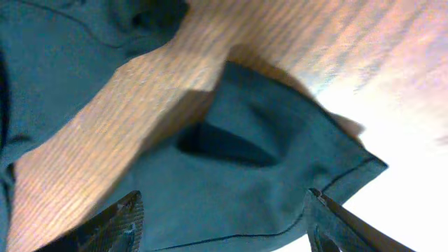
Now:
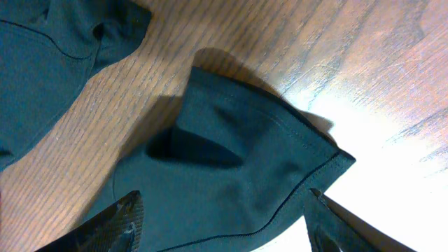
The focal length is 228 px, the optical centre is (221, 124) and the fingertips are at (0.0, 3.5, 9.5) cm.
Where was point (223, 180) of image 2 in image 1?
[252, 179]
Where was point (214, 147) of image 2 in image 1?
[246, 145]
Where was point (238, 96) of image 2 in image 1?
[272, 94]
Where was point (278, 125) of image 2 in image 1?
[310, 127]
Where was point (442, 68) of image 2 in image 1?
out of view
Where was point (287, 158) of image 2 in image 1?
[317, 161]
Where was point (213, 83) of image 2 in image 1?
[248, 80]
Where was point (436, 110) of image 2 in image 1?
out of view
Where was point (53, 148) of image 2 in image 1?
[73, 137]
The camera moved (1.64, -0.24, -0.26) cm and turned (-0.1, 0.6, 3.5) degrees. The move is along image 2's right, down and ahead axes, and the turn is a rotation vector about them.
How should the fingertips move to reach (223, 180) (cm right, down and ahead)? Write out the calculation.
In image 1: (252, 179)
Lens distortion: small
Corrected for the turn = (252, 179) rotated by (0.1, -0.6, -3.5) degrees = (253, 177)
Disparity in x = 253 - 223 = 30 px
Pixels from centre = 253 - 221 = 32 px
Depth = (focal length * move right - pixels from centre * move ahead) / disparity = (228 * 1.64 - 32 * (-0.26)) / 30 = (373.92 - (-8.32)) / 30 = 382.24 / 30 = 12.7 cm
Right of the camera = (x - centre x) * depth / focal length = (223 - 221) * 12.7 / 228 = 0.1 cm
Down from the camera = (y - centre y) * depth / focal length = (180 - 124) * 12.7 / 228 = 3.1 cm
From the fingertips = (right, down, depth) - fingertips = (0.1, 3.1, 12.7) - (0.0, 3.5, 9.5) = (0.1, -0.4, 3.2) cm
Between the fingers? no
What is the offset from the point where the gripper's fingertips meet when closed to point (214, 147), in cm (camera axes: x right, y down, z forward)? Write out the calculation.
In image 1: (246, 145)
Lens distortion: small
Corrected for the turn = (246, 145) rotated by (0.1, -0.6, -3.5) degrees = (245, 143)
Disparity in x = 245 - 214 = 31 px
Pixels from centre = 245 - 221 = 24 px
Depth = (focal length * move right - pixels from centre * move ahead) / disparity = (228 * 1.64 - 24 * (-0.26)) / 31 = (373.92 - (-6.24)) / 31 = 380.16 / 31 = 12.3 cm
Right of the camera = (x - centre x) * depth / focal length = (214 - 221) * 12.3 / 228 = -0.4 cm
Down from the camera = (y - centre y) * depth / focal length = (147 - 124) * 12.3 / 228 = 1.2 cm
From the fingertips = (right, down, depth) - fingertips = (-0.4, 1.2, 12.3) - (0.0, 3.5, 9.5) = (-0.4, -2.3, 2.8) cm
Between the fingers? no
